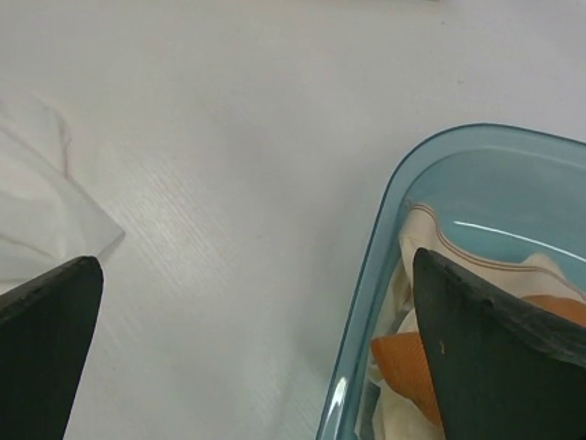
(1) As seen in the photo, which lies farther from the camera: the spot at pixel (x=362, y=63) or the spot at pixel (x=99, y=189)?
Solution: spot at pixel (x=362, y=63)
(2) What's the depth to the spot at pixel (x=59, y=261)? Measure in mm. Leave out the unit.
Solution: 355
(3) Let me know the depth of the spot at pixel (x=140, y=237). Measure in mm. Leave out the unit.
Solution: 374
